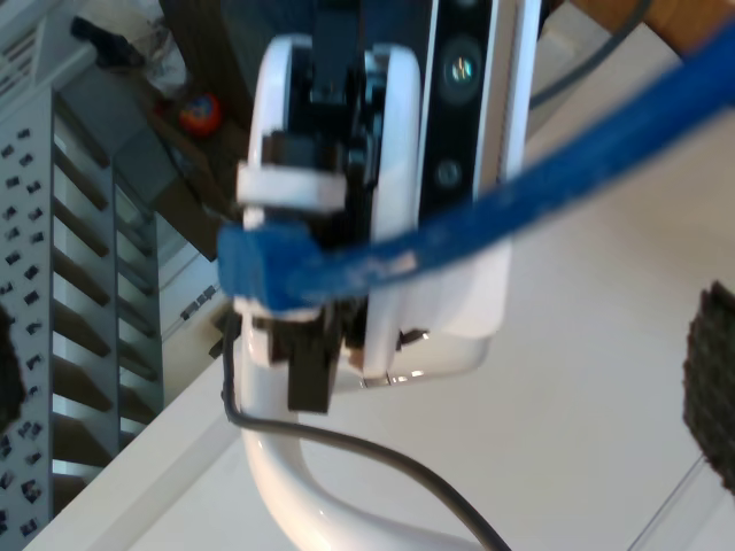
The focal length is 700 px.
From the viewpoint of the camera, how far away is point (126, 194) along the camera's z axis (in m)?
3.48

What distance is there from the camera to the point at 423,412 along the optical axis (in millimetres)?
1231

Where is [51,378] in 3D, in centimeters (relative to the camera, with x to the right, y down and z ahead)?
(-111.5, 36.2, 242.2)

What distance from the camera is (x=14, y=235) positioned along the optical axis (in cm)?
268.8

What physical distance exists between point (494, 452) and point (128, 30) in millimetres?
2442

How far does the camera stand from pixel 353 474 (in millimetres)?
1191

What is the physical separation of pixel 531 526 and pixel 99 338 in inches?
92.00

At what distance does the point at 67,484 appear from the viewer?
2172 mm

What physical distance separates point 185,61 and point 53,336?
1226 millimetres

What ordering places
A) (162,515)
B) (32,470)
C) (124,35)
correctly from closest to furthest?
(162,515), (32,470), (124,35)

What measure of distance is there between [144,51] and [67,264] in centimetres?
94.3

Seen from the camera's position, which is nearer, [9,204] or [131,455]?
[131,455]

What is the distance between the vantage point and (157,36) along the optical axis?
2904 millimetres

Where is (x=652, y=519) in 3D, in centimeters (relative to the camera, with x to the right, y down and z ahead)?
(47.3, 42.1, 120.4)

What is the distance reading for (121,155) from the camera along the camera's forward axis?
11.348 feet

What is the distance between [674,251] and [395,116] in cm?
131.4

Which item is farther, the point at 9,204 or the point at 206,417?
the point at 9,204

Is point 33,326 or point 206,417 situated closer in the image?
point 206,417

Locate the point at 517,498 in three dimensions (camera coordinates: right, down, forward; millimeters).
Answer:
(242, 386, 1202)

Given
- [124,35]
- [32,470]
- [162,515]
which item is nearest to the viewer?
[162,515]

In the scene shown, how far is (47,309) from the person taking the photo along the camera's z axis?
2.55 meters

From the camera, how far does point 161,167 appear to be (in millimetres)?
3463

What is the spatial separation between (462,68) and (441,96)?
0.01 meters
